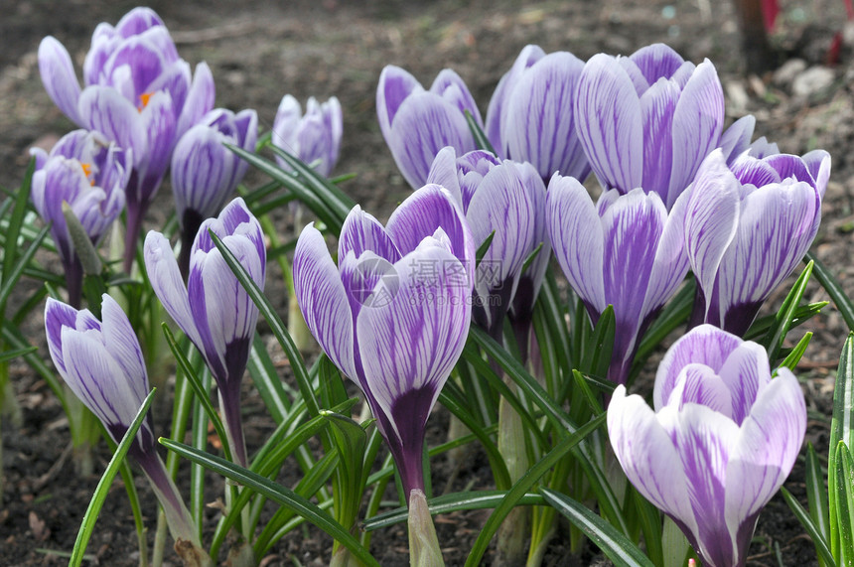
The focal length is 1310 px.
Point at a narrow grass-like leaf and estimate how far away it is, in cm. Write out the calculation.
Pixel: (272, 323)
Edge pixels: (213, 231), (318, 410)
Apparent size = √((318 - 213)² + (410 - 231)²) = 208 px
Real size ≈ 6.6 cm
Depth = focal length · real size / apparent size = 1310 · 6.6 / 208 = 41.6 cm
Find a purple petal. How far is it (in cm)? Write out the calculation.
Pixel: (414, 335)
Edge pixels: (392, 426), (442, 247)
Apparent size = √((442 - 392)² + (426 - 247)²) = 186 px
Real size ≈ 5.1 cm
Depth = focal length · real size / apparent size = 1310 · 5.1 / 186 = 35.9 cm
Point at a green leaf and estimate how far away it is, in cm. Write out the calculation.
Pixel: (453, 506)
Edge pixels: (361, 524), (538, 495)
Apparent size = √((538 - 361)² + (524 - 495)²) = 179 px
Real size ≈ 5.7 cm
Depth = focal length · real size / apparent size = 1310 · 5.7 / 179 = 41.7 cm
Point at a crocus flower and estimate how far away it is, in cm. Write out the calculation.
Pixel: (391, 310)
Edge pixels: (394, 212), (406, 495)
Apparent size = √((406 - 394)² + (495 - 212)²) = 283 px
Real size ≈ 7.9 cm
Depth = focal length · real size / apparent size = 1310 · 7.9 / 283 = 36.6 cm
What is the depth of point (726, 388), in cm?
34.4
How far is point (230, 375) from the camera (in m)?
0.433
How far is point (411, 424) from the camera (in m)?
0.381
